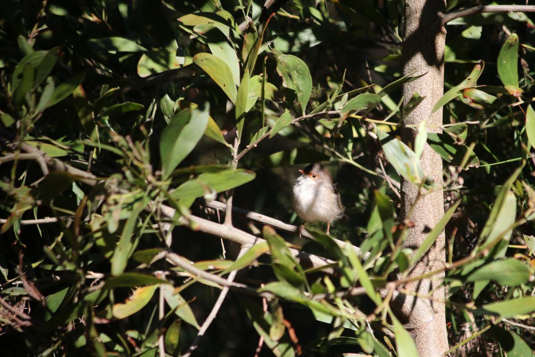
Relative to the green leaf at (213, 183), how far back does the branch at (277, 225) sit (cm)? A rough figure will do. 16
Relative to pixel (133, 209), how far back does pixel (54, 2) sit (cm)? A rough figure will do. 20
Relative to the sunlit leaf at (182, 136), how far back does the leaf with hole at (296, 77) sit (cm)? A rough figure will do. 13
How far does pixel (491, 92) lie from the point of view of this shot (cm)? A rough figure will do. 63
